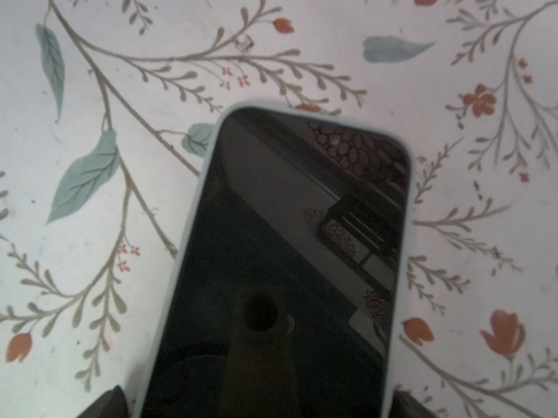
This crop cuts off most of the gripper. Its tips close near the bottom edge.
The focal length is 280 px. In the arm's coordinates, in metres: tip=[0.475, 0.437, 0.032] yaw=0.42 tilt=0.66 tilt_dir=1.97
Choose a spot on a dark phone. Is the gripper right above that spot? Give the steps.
Dark phone: at (259, 416)
Where the gripper would land: (255, 405)
Offset right in the picture ≈ 0.002 m
Offset up in the picture ≈ -0.004 m
Picture right, in the arm's axes = (cos(yaw), sin(yaw)) = (cos(0.42), sin(0.42)) = (0.913, 0.408)
Picture up, in the arm's axes = (-sin(yaw), cos(yaw)) = (-0.408, 0.913)
Move = offset right × picture right + offset up × picture up = 0.002 × (0.913, 0.408) + (-0.004) × (-0.408, 0.913) = (0.003, -0.003) m
Goal = tip + move = (0.475, 0.437) + (0.003, -0.003) = (0.478, 0.434) m
Distance to move = √(0.003² + (-0.003)²) = 0.004 m
Lined up (within 0.02 m)? 0.004 < 0.02, so yes
